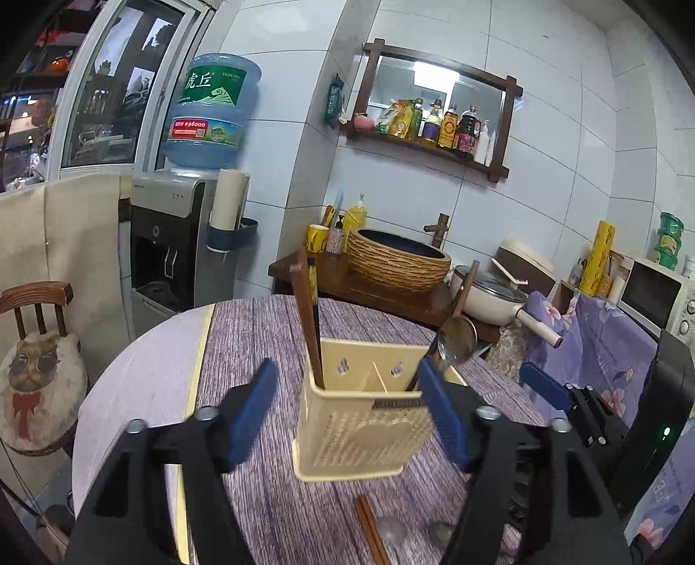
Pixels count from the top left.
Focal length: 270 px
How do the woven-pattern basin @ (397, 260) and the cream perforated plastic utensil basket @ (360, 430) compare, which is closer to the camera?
the cream perforated plastic utensil basket
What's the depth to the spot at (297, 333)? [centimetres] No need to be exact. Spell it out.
fifty-one centimetres
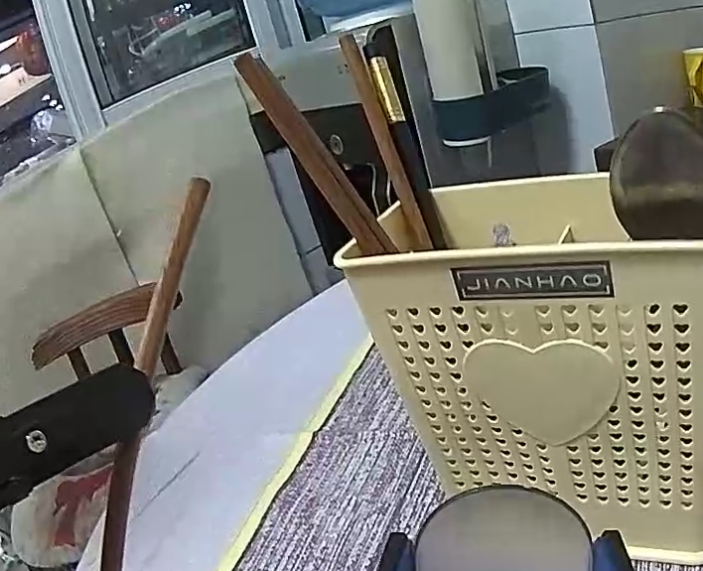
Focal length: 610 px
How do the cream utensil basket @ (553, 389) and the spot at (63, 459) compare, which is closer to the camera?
the spot at (63, 459)
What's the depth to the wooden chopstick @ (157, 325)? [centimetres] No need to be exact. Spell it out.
eighteen centimetres
